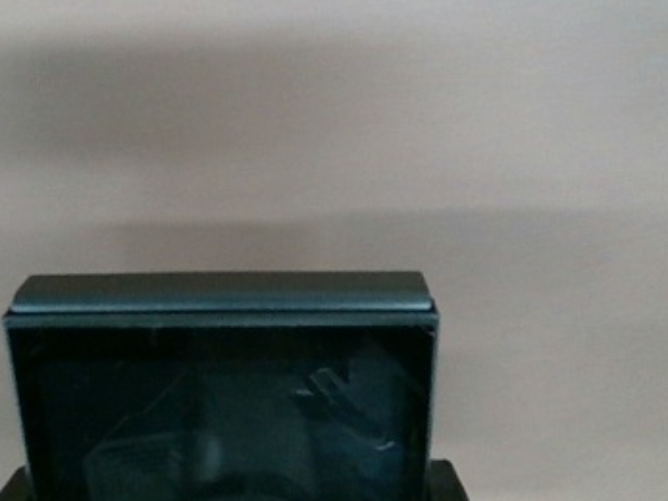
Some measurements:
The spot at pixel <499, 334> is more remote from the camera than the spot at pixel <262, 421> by 7.6 centimetres.
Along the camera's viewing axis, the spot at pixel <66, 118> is 17.7 centimetres out.
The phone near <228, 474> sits 13.0 centimetres from the camera.
